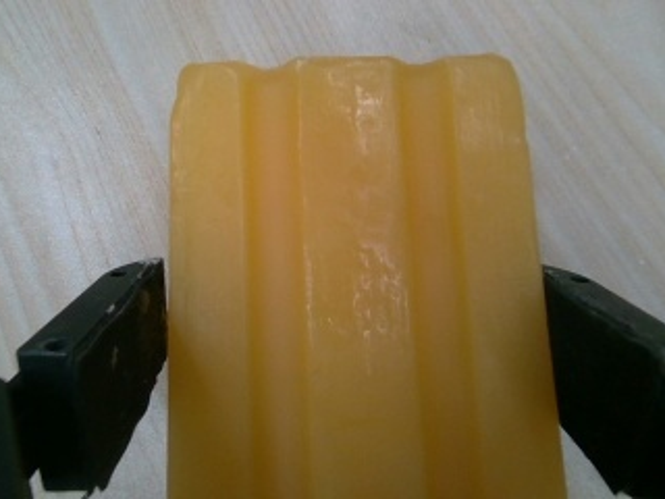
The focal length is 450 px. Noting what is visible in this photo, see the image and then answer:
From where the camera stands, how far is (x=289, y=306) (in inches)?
2.99

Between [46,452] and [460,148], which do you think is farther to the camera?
[460,148]

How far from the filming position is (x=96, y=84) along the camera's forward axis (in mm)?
118

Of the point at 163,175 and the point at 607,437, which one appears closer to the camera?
the point at 607,437

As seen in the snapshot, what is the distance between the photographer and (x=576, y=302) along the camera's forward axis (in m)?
0.078

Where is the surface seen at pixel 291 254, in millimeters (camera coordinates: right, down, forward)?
(-7, 1, 77)

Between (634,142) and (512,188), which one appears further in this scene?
(634,142)

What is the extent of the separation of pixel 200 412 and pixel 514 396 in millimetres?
52

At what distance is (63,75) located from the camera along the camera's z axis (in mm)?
117

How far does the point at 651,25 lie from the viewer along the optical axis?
13.2 cm

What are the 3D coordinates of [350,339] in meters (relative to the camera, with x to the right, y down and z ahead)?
(0.003, 0.015, 0.075)

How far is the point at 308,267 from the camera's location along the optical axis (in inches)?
3.01

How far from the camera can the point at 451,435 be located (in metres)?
0.075

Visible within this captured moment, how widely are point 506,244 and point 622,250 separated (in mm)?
63

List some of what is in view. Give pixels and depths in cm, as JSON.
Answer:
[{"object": "orange ribbed block", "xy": [354, 208], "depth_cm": 7.9}]

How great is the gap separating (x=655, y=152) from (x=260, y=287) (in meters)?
0.116

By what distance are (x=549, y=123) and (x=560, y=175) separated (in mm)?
15

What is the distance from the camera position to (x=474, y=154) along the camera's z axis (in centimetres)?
8.3
